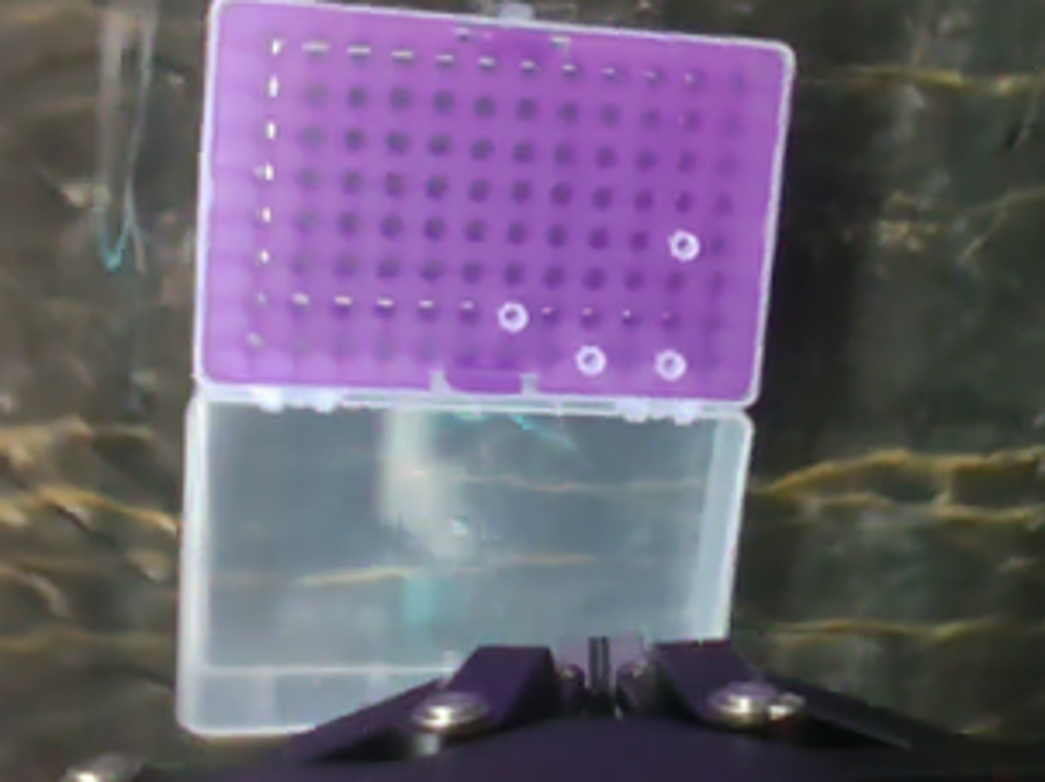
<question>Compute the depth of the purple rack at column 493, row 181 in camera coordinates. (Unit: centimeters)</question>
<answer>About 33.1 centimeters.</answer>
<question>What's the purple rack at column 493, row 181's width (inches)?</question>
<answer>About 3.1 inches.</answer>
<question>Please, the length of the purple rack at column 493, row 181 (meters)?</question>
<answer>About 0.121 meters.</answer>
